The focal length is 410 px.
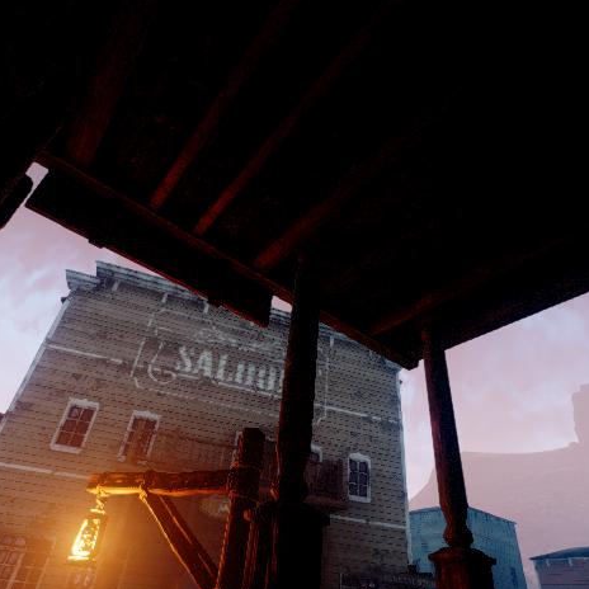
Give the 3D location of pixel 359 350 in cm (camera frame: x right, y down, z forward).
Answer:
(302, 264, 1842)

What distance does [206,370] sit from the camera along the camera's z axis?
50.8 feet

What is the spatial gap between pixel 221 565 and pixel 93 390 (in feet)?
42.1

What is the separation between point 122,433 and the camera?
13.2 metres

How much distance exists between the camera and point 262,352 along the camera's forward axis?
54.9 ft

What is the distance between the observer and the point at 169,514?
3233 mm

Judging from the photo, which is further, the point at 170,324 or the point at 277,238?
the point at 170,324

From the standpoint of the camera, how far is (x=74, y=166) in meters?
2.96

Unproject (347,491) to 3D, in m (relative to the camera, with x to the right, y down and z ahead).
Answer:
(1.95, 7.25, 14.38)

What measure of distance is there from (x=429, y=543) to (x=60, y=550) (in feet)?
117

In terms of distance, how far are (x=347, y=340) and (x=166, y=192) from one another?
1595 cm

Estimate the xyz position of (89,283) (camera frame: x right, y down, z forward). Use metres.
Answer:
(-7.89, -0.36, 15.87)

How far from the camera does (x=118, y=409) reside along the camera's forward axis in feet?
44.7

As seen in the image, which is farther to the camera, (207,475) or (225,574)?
(207,475)

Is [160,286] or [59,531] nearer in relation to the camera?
[59,531]

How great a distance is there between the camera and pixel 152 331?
15.7m

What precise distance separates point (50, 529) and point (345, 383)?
11244 millimetres

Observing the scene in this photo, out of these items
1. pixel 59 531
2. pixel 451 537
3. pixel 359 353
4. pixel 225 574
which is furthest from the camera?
pixel 359 353

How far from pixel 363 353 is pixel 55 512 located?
1275cm

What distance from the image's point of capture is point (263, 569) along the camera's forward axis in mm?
1902

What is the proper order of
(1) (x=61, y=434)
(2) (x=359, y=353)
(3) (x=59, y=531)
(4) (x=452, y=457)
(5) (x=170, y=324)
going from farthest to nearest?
(2) (x=359, y=353) > (5) (x=170, y=324) > (1) (x=61, y=434) > (3) (x=59, y=531) > (4) (x=452, y=457)

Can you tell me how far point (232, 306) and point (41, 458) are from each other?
1226 centimetres

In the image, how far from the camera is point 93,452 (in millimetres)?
12617
